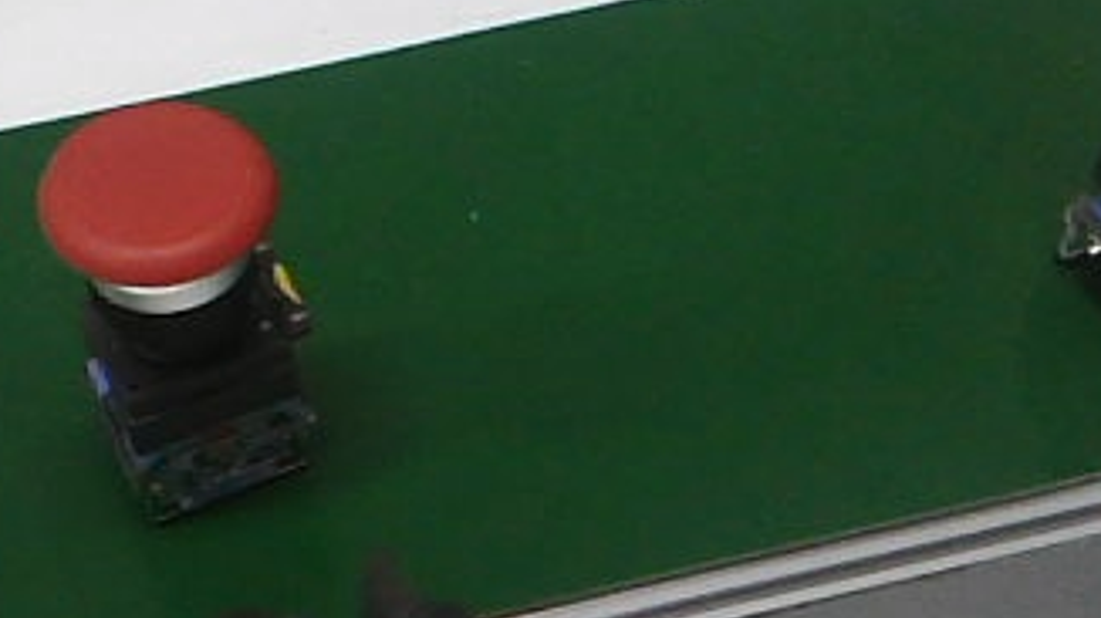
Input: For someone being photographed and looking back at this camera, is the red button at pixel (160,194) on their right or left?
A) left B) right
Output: B
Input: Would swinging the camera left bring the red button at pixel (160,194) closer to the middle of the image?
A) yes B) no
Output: A
